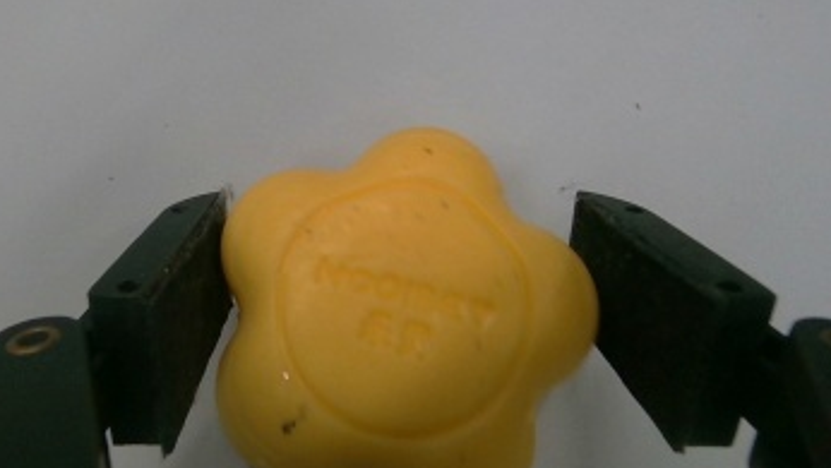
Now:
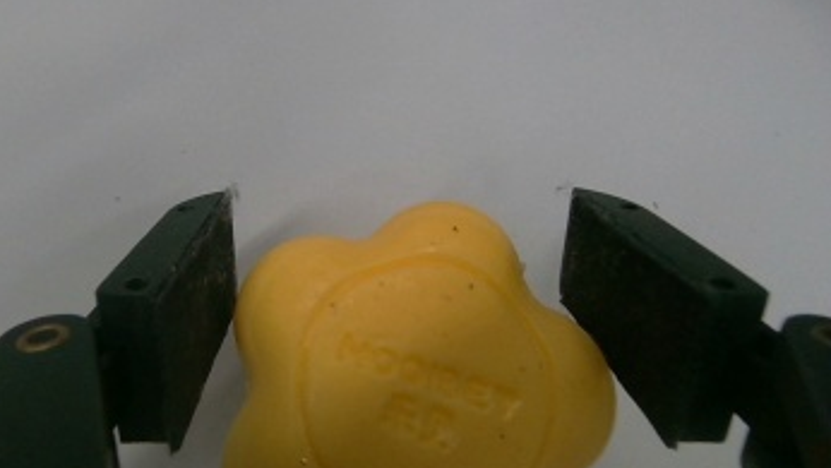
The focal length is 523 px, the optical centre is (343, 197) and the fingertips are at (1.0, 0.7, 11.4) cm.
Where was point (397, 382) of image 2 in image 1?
[373, 300]
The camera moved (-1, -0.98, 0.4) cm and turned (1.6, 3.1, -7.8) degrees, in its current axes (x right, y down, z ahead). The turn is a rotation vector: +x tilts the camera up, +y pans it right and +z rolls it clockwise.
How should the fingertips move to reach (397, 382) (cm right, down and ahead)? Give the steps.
Match in image 1: (373, 300)
Lens distortion: small
Corrected for the turn = (373, 300) rotated by (-1.6, -3.1, 7.8) degrees = (330, 316)
Parallax in x = 330 - 397 = -67 px
Pixels from centre = 330 - 343 = -13 px
Depth = (focal length × move right - pixels from centre × move ahead) / parallax = (523 × (-1) - (-13) × 0.4) / (-67) = (-523 - (-5.2)) / (-67) = -517.8 / (-67) = 7.7 cm
Right of the camera = (x - centre x) × depth / focal length = (397 - 343) × 7.7 / 523 = 0.8 cm
Down from the camera = (y - centre y) × depth / focal length = (382 - 197) × 7.7 / 523 = 2.7 cm
Offset = (right, down, depth) - fingertips = (0.8, 2.7, 7.7) - (1.0, 0.7, 11.4) = (-0.2, 2.0, -3.7) cm
Between the fingers? maybe
